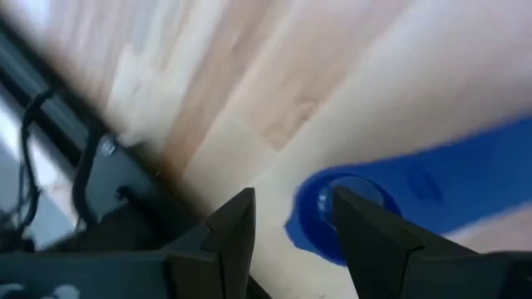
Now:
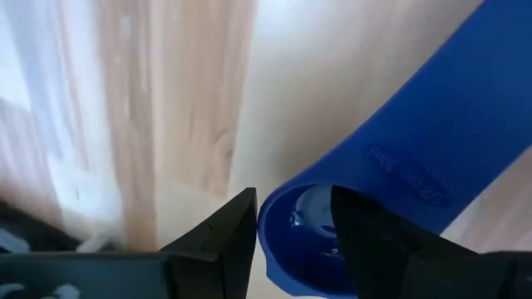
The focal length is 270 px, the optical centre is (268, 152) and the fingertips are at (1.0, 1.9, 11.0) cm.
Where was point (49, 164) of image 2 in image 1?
[123, 53]
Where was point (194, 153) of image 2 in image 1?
[273, 104]
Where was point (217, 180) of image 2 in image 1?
[281, 134]
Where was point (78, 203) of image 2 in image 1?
[132, 97]
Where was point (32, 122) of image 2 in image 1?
[128, 8]
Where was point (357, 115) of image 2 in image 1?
[429, 135]
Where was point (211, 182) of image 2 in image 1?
[275, 133]
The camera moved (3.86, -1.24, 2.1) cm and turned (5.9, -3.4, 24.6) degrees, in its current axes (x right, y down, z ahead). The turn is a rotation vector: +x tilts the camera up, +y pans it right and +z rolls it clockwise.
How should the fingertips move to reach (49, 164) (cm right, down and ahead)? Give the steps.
Match in image 1: (123, 53)
Lens distortion: small
Corrected for the turn = (123, 53) rotated by (-5.9, 3.4, -24.6) degrees = (125, 147)
Disparity in x = 125 - 49 = 76 px
Pixels from centre = 125 - 268 = -143 px
Depth = (focal length * move right - pixels from centre * move ahead) / disparity = (270 * 3.86 - (-143) * 2.1) / 76 = (1042.2 - (-300.3)) / 76 = 1342.5 / 76 = 17.7 cm
Right of the camera ~ -14.6 cm
Down from the camera ~ 0.8 cm
Offset = (right, down, depth) - fingertips = (-14.6, 0.8, 17.7) - (1.0, 1.9, 11.0) = (-15.6, -1.1, 6.7) cm
Between the fingers? no
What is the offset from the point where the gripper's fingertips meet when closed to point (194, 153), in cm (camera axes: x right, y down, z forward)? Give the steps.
Match in image 1: (273, 104)
Lens distortion: small
Corrected for the turn = (273, 104) rotated by (-5.9, 3.4, -24.6) degrees = (274, 130)
Disparity in x = 274 - 194 = 80 px
Pixels from centre = 274 - 268 = 6 px
Depth = (focal length * move right - pixels from centre * move ahead) / disparity = (270 * 3.86 - 6 * 2.1) / 80 = (1042.2 - 12.6) / 80 = 1029.6 / 80 = 12.9 cm
Right of the camera = (x - centre x) * depth / focal length = (194 - 268) * 12.9 / 270 = -3.5 cm
Down from the camera = (y - centre y) * depth / focal length = (153 - 152) * 12.9 / 270 = 0.0 cm
Offset = (right, down, depth) - fingertips = (-3.5, 0.0, 12.9) - (1.0, 1.9, 11.0) = (-4.5, -1.9, 1.9) cm
Between the fingers? no
